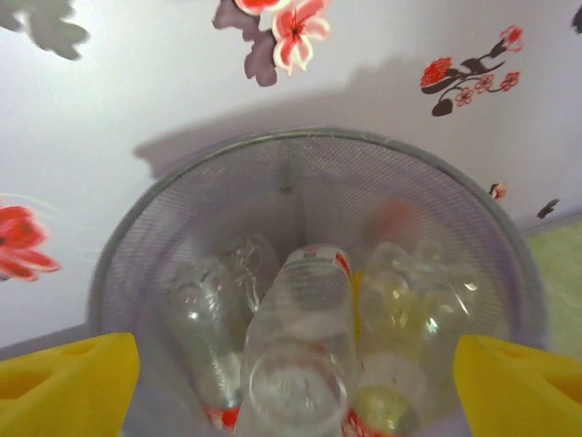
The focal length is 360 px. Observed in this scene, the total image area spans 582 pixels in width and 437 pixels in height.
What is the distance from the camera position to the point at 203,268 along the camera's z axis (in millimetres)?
283

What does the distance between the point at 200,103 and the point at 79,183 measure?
0.122 m

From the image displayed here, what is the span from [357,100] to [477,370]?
0.288m

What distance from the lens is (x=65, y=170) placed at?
285 millimetres

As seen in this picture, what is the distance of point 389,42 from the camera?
30.0 centimetres

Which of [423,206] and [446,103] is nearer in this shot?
[423,206]

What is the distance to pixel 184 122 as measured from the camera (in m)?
0.290

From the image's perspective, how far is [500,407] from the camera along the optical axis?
71 mm

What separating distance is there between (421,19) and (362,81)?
0.067m

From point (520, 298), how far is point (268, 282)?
0.660ft

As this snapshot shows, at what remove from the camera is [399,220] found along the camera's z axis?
31.4 cm

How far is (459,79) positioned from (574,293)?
14.06 inches

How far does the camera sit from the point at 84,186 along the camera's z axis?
29.9 centimetres

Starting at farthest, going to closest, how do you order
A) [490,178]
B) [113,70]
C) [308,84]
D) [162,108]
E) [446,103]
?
[490,178] → [446,103] → [308,84] → [162,108] → [113,70]

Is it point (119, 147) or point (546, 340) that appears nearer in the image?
point (546, 340)

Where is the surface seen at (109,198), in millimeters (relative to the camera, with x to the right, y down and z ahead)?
(-161, -17, 314)

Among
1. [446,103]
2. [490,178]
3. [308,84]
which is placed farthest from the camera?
[490,178]

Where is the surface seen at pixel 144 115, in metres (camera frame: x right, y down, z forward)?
(-0.114, -0.080, 0.276)

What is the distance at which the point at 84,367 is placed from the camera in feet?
0.241

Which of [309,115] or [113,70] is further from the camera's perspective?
[309,115]

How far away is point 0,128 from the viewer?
0.821ft

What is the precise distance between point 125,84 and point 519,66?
1.223 ft

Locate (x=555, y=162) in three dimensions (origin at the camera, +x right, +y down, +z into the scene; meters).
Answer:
(0.366, -0.077, 0.490)
